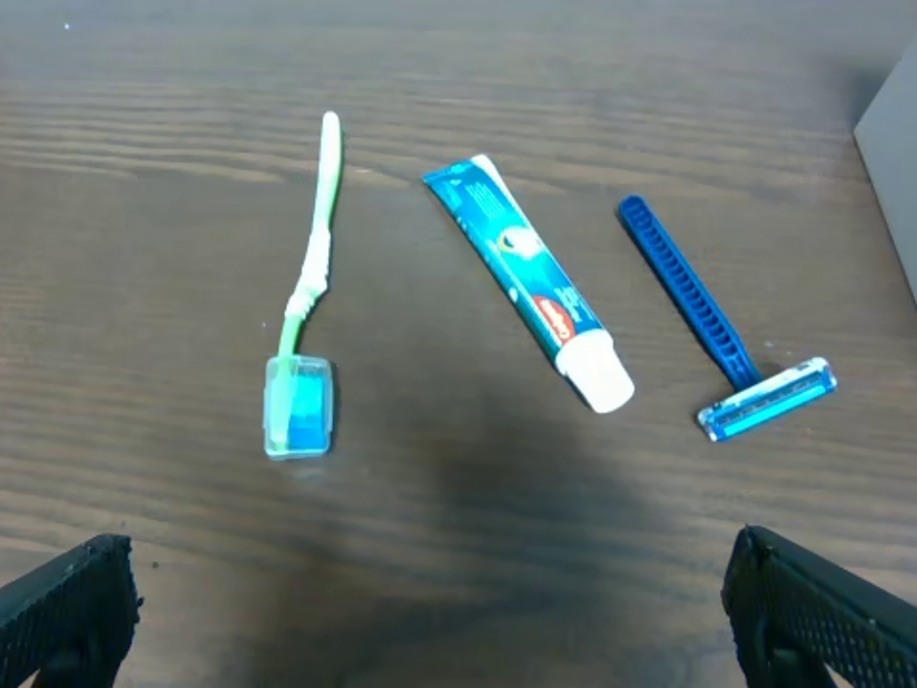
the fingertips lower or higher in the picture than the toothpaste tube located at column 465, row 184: Lower
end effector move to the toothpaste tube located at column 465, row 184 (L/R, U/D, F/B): 2.2 cm right; 1.6 cm up; 20.5 cm forward
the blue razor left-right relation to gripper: Right
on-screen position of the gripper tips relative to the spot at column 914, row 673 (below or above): Above
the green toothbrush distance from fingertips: 13.0 cm
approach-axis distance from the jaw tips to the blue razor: 11.4 cm
